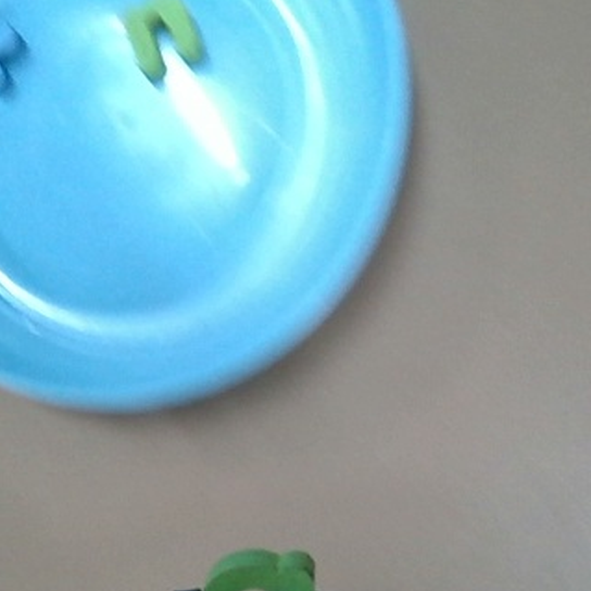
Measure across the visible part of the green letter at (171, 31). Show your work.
Real size ≈ 2.3 cm
Endpoints: (133, 49), (194, 22)
Apparent size = sqrt((194 - 133)^2 + (49 - 22)^2) = 67 px
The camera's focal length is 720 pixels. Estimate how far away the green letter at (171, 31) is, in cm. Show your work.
Depth = focal length * real size / apparent size = 720 * 2.3 / 67 = 24.7 cm
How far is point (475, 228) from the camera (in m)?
0.250
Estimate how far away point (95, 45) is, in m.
0.256
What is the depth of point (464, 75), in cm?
24.7
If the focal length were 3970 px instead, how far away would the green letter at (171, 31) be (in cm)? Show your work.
Depth = focal length * real size / apparent size = 3970 * 2.3 / 67 = 136.3 cm
